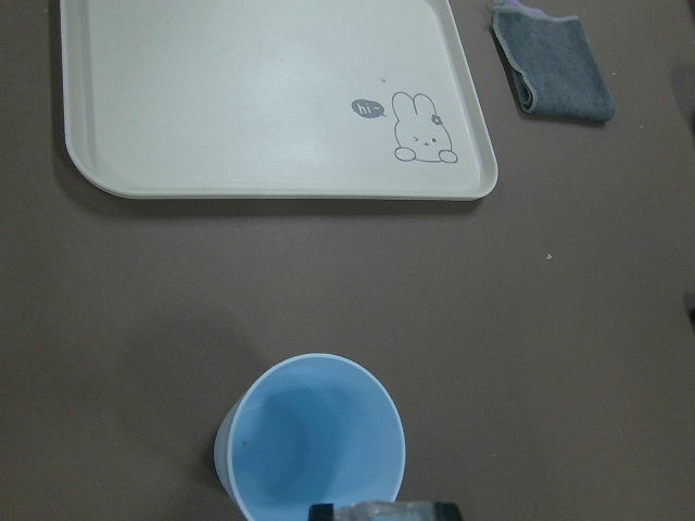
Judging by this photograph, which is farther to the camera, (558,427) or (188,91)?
(558,427)

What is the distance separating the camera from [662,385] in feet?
1.41

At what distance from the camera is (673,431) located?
1.369 feet

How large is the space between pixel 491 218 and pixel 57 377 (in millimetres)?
316

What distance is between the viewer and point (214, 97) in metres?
0.33

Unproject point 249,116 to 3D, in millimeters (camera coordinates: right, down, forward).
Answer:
(-66, -98, 337)

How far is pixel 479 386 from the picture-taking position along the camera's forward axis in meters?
0.35

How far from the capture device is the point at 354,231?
0.34m

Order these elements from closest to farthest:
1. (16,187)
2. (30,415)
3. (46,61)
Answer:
(30,415) < (16,187) < (46,61)

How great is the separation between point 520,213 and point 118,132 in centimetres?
30.8

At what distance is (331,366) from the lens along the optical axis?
22.5cm

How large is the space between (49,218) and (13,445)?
113 millimetres

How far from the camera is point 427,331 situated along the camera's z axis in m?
0.34

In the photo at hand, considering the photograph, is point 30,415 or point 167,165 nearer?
point 30,415

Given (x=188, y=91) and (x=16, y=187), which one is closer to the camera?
(x=16, y=187)

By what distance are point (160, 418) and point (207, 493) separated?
4.5 centimetres

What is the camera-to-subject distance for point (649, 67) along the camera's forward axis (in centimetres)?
60.2

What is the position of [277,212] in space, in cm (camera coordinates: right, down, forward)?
(-4.5, -3.3, 32.5)

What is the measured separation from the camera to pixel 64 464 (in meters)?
0.23

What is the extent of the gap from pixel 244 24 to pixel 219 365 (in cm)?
24.1

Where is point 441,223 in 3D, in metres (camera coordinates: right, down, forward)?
(0.070, -0.030, 0.381)

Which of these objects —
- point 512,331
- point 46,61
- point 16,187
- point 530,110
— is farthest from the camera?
point 530,110

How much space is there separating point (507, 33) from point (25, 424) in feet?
1.61
